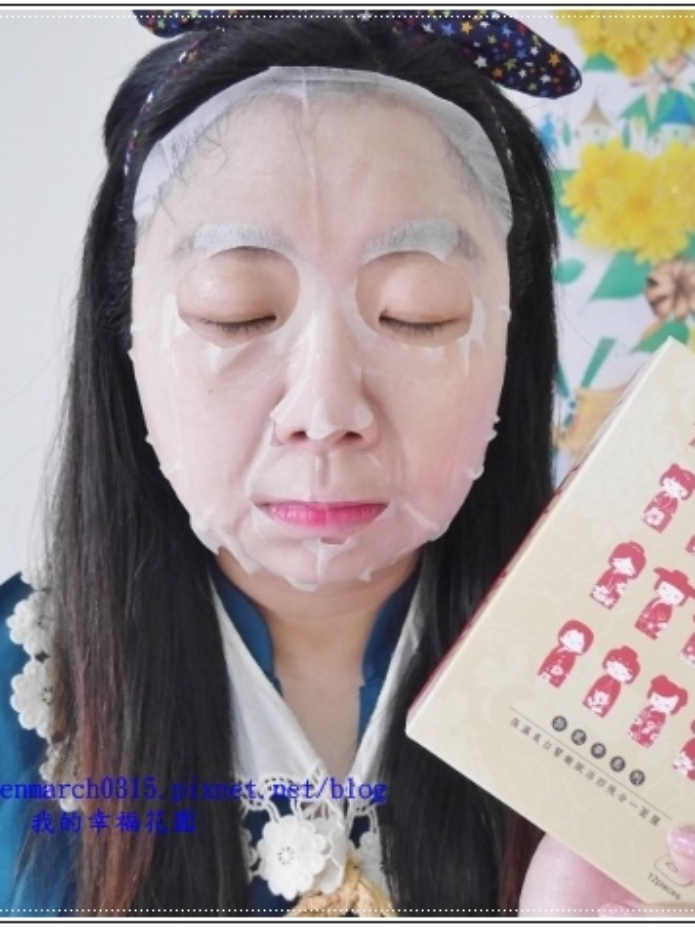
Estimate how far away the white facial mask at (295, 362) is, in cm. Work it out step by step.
Edge pixels: (312, 67), (312, 591)
Real size ~ 19.2 cm
Size in pixels = 591 - 67 = 524 px
Focal length ~ 980 px
Distance from the camera = focal length * real size / size in pixels = 980 * 19.2 / 524 = 35.9 cm
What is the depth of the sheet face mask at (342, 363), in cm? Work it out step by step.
Edge pixels: (312, 67), (312, 593)
Real size ~ 19.3 cm
Size in pixels = 593 - 67 = 526 px
Distance from the camera = focal length * real size / size in pixels = 980 * 19.3 / 526 = 36.0 cm
